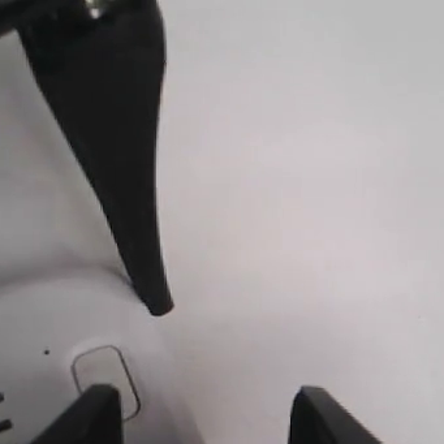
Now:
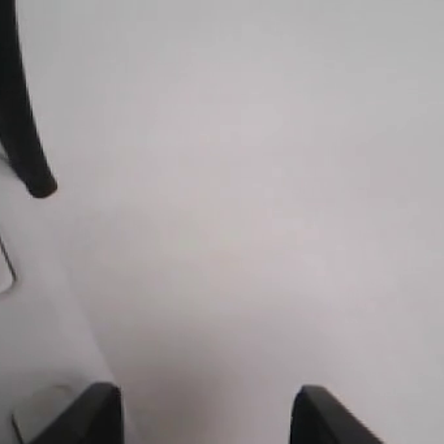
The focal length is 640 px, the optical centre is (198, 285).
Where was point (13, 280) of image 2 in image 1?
[137, 405]
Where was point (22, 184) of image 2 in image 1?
[143, 304]
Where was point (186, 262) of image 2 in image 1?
[292, 370]
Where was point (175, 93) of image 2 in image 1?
[276, 197]
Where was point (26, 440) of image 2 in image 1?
out of view
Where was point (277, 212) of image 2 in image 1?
[382, 319]
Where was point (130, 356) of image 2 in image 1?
out of view
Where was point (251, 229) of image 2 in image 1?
[356, 337]
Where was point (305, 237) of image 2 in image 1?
[411, 345]
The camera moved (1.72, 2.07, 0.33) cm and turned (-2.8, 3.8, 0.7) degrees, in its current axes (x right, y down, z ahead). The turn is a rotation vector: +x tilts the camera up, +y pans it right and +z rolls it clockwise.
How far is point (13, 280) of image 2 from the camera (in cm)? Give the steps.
Match in image 1: (137, 405)
Lens distortion: small
Corrected for the turn = (137, 405) rotated by (2.8, -3.8, -0.7) degrees = (96, 375)
Shift in y = 375 - 280 = 95 px
Pixels from centre = 375 - 285 = 90 px
Depth = (focal length * move down - pixels from centre * move ahead) / shift = (640 * 2.07 - 90 * 0.33) / 95 = (1324.8 - 29.7) / 95 = 1295.1 / 95 = 13.6 cm
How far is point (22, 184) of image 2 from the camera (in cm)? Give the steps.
Match in image 1: (143, 304)
Lens distortion: small
Corrected for the turn = (143, 304) rotated by (2.8, -3.8, -0.7) degrees = (100, 274)
Shift in y = 274 - 184 = 90 px
Pixels from centre = 274 - 285 = -11 px
Depth = (focal length * move down - pixels from centre * move ahead) / shift = (640 * 2.07 - (-11) * 0.33) / 90 = (1324.8 - (-3.63)) / 90 = 1328.43 / 90 = 14.8 cm
